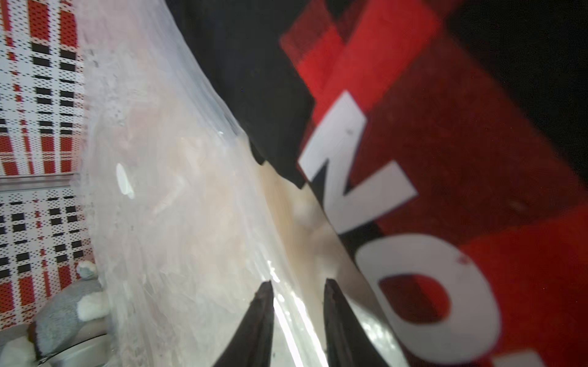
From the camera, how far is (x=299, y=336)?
0.118 m

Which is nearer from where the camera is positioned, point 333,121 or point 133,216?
point 333,121

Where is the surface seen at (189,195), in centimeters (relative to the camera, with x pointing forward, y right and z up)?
(19.1, -9.8, -1.3)

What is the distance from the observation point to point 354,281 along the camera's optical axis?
0.312 ft

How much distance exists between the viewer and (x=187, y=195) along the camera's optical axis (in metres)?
0.194

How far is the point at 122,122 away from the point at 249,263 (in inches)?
12.41

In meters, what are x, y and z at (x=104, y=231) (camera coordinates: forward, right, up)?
(0.467, -0.434, -0.109)

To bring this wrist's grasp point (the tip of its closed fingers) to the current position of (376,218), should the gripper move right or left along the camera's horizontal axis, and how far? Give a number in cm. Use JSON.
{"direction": "right", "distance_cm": 2.4}

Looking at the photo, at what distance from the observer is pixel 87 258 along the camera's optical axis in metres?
0.660

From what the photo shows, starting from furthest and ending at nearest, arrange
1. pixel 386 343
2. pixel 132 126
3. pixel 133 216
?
pixel 133 216 → pixel 132 126 → pixel 386 343

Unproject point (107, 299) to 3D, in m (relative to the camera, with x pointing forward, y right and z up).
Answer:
(0.517, -0.474, -0.280)

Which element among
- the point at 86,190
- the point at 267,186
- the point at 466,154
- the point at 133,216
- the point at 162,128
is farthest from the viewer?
the point at 86,190

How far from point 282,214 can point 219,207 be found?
6.6 cm

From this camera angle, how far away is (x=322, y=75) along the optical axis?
69 millimetres

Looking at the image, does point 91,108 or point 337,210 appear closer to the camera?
point 337,210

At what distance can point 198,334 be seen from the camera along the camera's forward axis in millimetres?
203

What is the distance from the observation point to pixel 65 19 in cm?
35.4

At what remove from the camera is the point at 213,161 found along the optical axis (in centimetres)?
16.2

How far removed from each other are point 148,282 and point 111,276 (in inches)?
10.45

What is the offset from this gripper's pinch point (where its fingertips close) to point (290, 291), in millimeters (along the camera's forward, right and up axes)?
(25, -4, -10)

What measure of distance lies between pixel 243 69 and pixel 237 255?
116 mm

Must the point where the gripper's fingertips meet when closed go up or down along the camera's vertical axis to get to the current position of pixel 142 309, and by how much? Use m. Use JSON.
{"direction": "down", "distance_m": 0.139}

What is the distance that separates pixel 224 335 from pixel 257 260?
0.086m

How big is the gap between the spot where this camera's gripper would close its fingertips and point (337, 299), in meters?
0.021

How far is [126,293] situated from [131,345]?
0.096 meters

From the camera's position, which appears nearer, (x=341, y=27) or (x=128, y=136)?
(x=341, y=27)

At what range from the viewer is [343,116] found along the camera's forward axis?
0.206 feet
